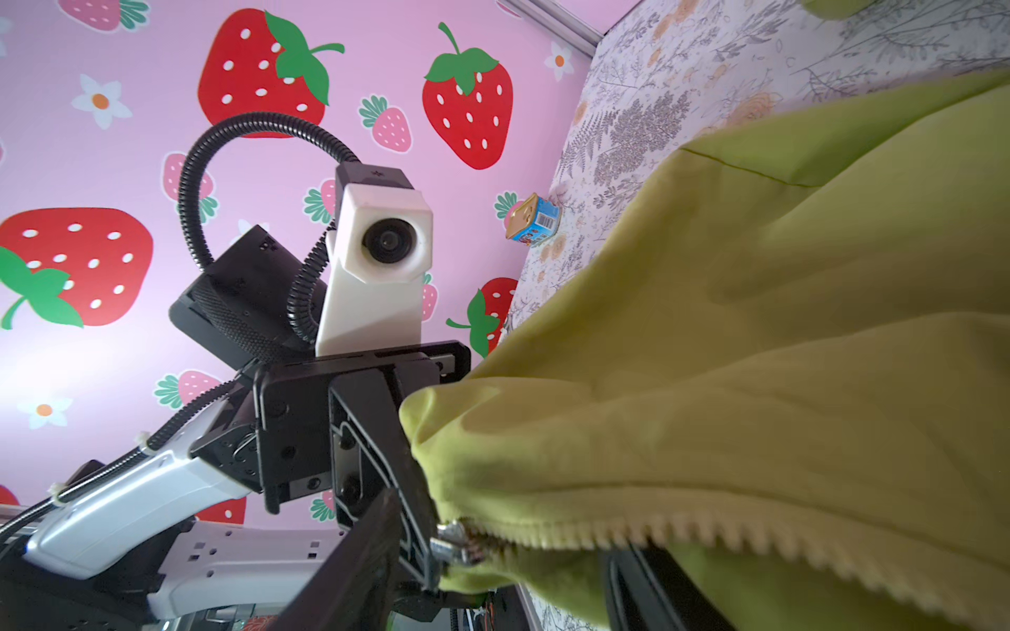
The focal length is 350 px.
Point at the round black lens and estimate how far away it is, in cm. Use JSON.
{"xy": [389, 240], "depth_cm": 14.3}
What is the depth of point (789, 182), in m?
0.225
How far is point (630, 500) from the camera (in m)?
0.072
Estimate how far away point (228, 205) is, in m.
0.563
